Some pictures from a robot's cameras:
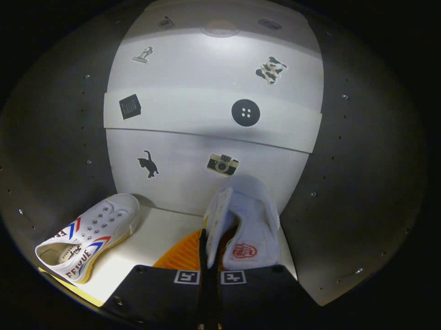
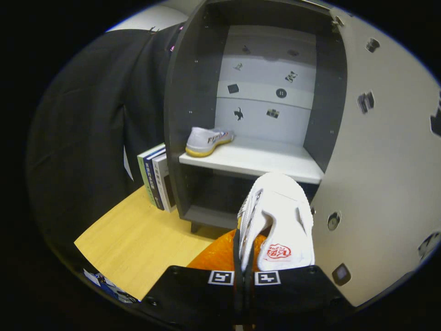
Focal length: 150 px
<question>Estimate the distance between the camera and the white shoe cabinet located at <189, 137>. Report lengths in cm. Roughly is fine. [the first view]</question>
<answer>21 centimetres, roughly.</answer>
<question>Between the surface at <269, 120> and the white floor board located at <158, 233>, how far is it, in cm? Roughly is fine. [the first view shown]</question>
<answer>Close to 26 centimetres.</answer>
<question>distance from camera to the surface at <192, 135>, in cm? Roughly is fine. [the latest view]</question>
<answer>It's about 32 centimetres away.</answer>
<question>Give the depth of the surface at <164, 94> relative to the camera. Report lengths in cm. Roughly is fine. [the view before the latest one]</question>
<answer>I'd say 18 centimetres.</answer>
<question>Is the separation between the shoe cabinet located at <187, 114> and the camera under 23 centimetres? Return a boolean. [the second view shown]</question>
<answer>false</answer>
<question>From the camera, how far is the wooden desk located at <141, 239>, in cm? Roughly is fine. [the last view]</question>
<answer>I'd say 43 centimetres.</answer>
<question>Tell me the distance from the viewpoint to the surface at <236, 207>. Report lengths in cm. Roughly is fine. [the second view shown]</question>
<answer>Roughly 44 centimetres.</answer>
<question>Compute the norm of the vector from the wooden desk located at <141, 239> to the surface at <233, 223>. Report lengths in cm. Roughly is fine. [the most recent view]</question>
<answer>35 centimetres</answer>
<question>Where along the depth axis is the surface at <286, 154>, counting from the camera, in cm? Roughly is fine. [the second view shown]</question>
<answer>39 centimetres.</answer>
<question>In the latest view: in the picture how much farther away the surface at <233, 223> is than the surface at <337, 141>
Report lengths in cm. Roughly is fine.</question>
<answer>16 centimetres.</answer>
